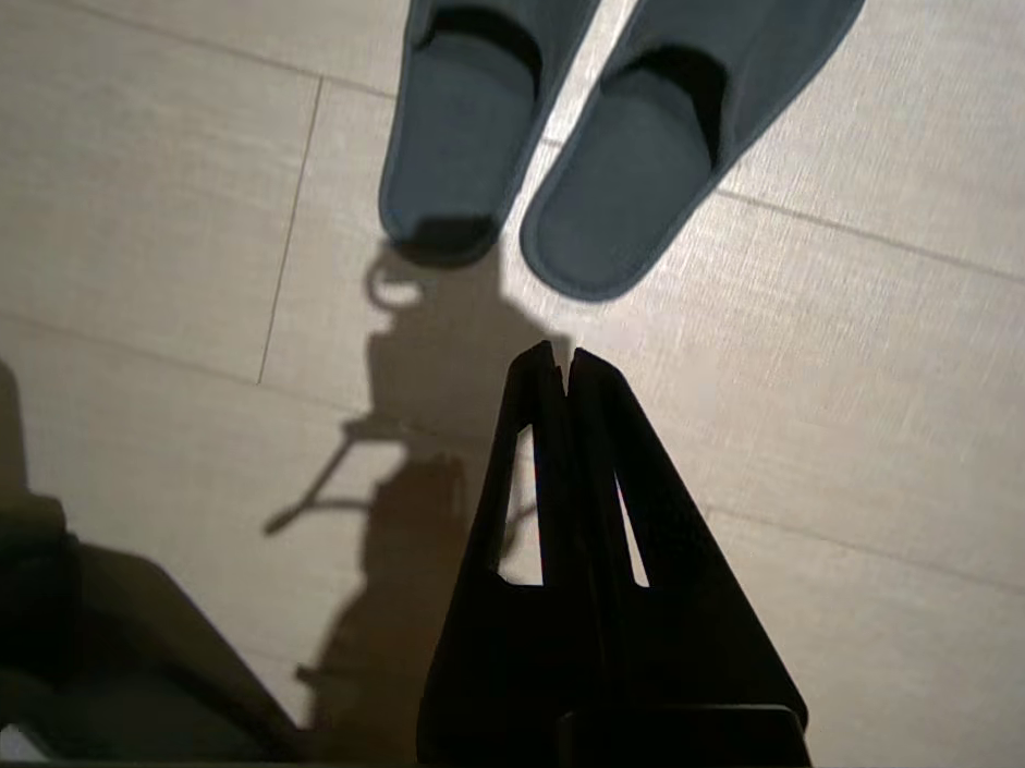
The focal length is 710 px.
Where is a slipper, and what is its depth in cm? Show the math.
Position in the image: (489, 47)
Endpoints: (400, 85), (535, 142)
Apparent size = sqrt((535 - 400)^2 + (142 - 85)^2) = 147 px
Real size ≈ 8.6 cm
Distance from the camera = focal length * real size / apparent size = 710 * 8.6 / 147 = 41.5 cm
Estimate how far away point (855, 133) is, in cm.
42.0
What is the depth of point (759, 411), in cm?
46.1
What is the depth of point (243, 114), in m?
0.428
